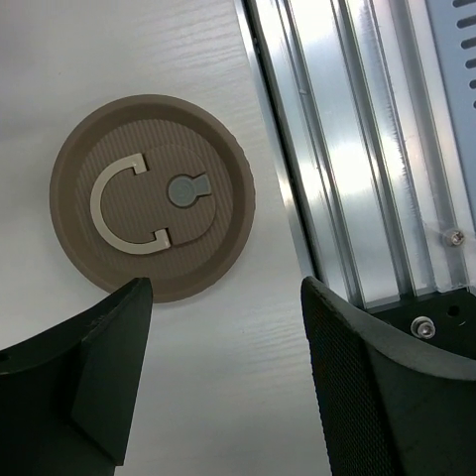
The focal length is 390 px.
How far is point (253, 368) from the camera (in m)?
0.241
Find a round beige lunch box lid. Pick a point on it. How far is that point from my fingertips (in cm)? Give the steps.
Where the fingertips would meet: pixel (223, 288), depth ≈ 14.9 cm
Round beige lunch box lid: pixel (164, 136), depth ≈ 21.6 cm
Ahead = object depth − fingertip depth = 21.6 − 14.9 = 6.7 cm
Right of the fingertips ≈ -3.3 cm
Down from the fingertips ≈ -7.6 cm
Total distance = √(ahead² + right² + down²) = √(6.7² + (-3.3)² + (-7.6)²) = 10.7 cm
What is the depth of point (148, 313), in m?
0.145
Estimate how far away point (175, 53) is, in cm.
22.3
